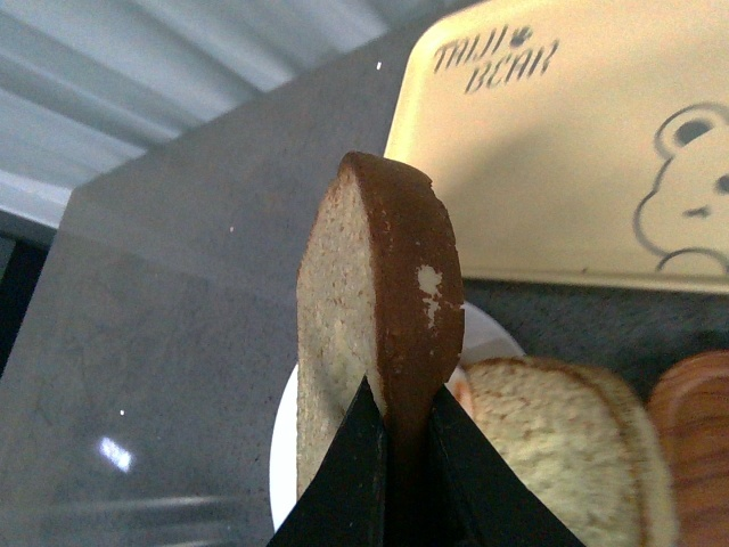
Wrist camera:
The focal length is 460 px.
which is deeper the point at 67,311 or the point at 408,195 the point at 67,311
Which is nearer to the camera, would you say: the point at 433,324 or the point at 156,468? the point at 433,324
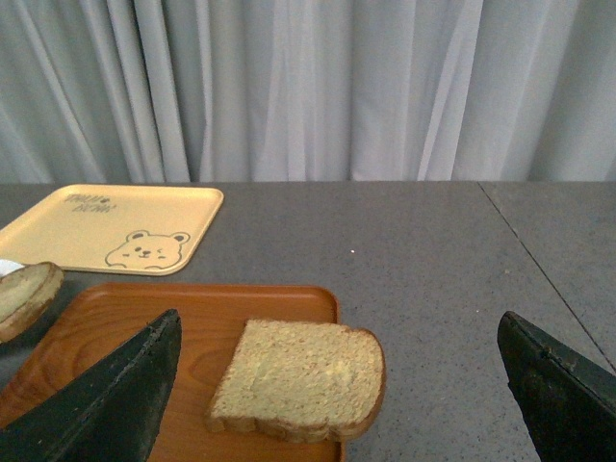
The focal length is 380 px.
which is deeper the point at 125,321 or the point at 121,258 the point at 121,258
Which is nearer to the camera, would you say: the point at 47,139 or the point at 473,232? the point at 473,232
